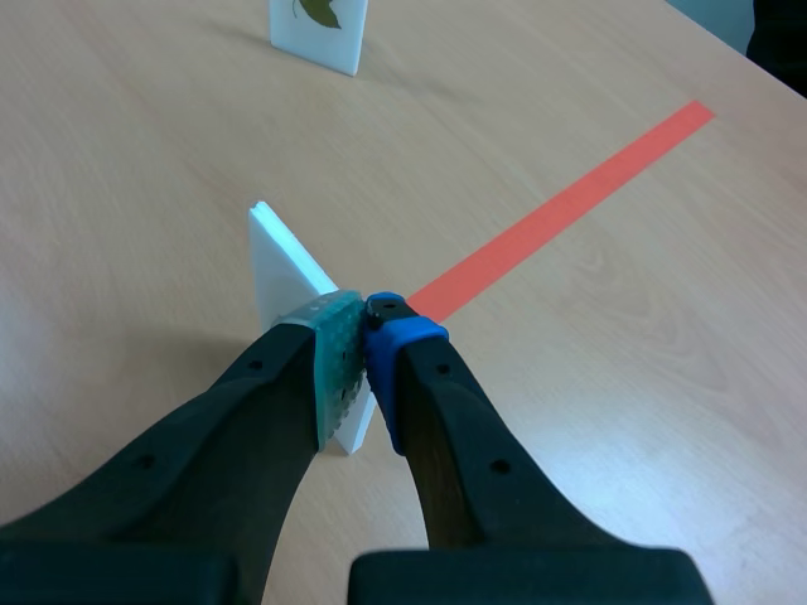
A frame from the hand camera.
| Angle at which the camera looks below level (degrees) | 62 deg |
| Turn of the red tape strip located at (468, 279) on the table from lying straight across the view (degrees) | 40 deg |
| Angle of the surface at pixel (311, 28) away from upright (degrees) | 3 deg |
